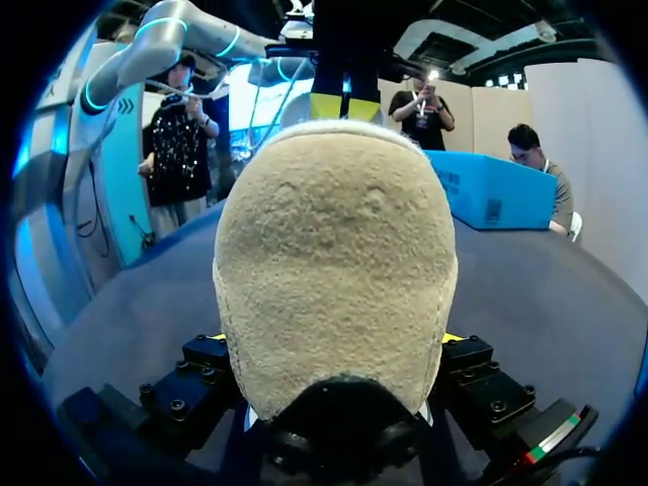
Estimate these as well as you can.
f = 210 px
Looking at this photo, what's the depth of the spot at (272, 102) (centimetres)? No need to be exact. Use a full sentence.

The distance between the lens and the spot at (272, 102) is 142 cm.

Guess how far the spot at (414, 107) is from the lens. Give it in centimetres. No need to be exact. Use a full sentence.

The spot at (414, 107) is at a depth of 140 cm.

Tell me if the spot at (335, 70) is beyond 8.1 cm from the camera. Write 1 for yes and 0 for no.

1

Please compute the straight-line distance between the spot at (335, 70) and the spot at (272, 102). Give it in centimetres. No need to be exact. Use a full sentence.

distance from the spot at (335, 70) to the spot at (272, 102) is roughly 178 cm

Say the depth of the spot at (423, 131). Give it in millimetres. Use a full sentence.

The distance between the lens and the spot at (423, 131) is 1483 mm.

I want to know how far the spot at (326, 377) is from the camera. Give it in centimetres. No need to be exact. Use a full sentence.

The depth of the spot at (326, 377) is 5 cm.

